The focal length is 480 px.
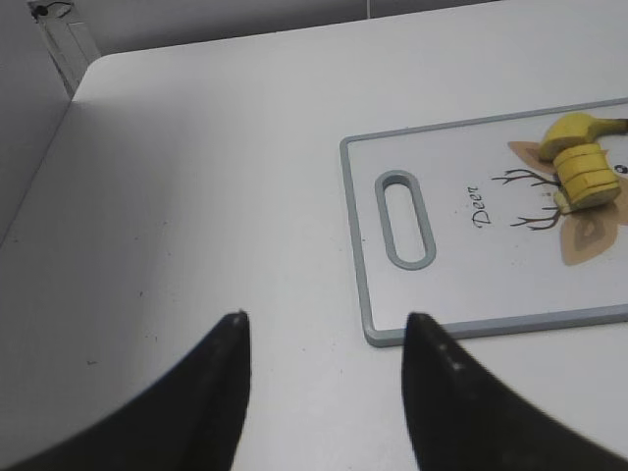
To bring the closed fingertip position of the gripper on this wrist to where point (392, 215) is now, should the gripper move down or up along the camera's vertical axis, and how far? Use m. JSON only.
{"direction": "up", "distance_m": 0.038}

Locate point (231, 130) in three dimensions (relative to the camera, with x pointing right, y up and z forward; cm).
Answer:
(-9.3, 9.8, 51.7)

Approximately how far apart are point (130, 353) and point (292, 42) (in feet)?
1.390

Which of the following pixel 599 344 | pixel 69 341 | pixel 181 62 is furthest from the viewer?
pixel 181 62

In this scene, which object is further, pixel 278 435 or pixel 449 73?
pixel 449 73

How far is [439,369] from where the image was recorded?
10.1 centimetres

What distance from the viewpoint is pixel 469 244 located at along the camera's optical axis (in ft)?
1.281

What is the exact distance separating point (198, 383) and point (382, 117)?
0.448m

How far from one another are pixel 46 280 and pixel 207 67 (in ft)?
1.038

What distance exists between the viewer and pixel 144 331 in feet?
1.231

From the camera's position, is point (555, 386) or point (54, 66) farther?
point (54, 66)

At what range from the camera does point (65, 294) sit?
1.322 ft

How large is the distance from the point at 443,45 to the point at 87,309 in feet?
1.559

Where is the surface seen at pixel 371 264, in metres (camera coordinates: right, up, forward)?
(0.044, -0.035, 0.388)

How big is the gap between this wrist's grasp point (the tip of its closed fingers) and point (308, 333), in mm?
246

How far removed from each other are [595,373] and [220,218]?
1.034ft

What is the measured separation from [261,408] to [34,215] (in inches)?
11.80

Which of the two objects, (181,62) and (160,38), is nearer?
(181,62)

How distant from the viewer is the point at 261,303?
38.0cm

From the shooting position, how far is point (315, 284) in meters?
0.387

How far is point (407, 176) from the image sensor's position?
443mm

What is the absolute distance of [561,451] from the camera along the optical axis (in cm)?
6.5

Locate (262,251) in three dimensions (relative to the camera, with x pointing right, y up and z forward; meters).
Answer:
(-0.047, -0.026, 0.412)

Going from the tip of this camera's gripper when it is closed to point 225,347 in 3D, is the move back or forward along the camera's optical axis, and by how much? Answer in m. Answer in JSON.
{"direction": "back", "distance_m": 0.017}

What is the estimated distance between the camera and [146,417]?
0.247ft

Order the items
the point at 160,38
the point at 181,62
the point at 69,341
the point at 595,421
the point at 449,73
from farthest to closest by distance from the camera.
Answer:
the point at 160,38, the point at 181,62, the point at 449,73, the point at 69,341, the point at 595,421

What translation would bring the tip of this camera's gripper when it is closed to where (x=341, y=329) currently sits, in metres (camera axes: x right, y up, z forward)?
(0.016, -0.048, 0.240)
